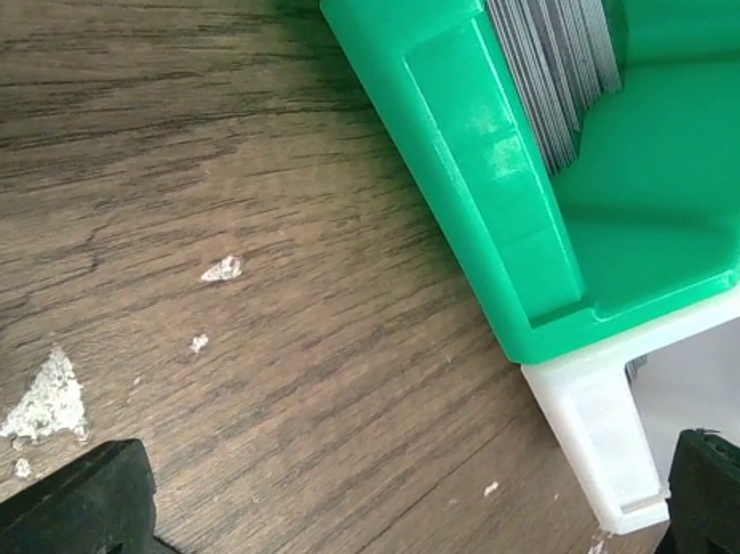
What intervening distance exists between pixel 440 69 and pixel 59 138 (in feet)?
0.239

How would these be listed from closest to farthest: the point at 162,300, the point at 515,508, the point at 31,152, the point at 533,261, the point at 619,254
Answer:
the point at 31,152, the point at 162,300, the point at 533,261, the point at 619,254, the point at 515,508

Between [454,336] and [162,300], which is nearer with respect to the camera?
[162,300]

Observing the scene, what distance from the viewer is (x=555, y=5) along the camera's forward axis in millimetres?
200

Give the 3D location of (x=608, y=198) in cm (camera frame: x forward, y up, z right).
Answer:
(21.3, 2.7, 8.3)

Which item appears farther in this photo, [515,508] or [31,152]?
[515,508]

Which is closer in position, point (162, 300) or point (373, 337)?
point (162, 300)

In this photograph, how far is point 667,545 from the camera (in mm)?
423

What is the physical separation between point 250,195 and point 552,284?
0.083 meters

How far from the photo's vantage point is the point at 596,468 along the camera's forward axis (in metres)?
0.220

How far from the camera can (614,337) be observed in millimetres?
180

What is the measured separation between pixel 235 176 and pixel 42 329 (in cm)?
5.0

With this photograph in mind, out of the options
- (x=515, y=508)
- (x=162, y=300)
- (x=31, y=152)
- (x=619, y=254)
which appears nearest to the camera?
(x=31, y=152)

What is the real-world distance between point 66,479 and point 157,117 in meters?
0.073

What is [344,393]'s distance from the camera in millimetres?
173

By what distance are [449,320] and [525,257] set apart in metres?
0.052

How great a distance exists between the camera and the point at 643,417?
27.6 centimetres

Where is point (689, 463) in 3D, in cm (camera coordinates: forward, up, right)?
(8.7, -2.7, 4.6)

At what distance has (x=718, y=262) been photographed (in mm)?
176

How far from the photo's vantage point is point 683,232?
7.47 inches

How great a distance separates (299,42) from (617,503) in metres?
0.202

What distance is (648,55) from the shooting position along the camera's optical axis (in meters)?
0.256

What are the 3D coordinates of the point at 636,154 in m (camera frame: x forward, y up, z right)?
(0.223, 0.045, 0.099)
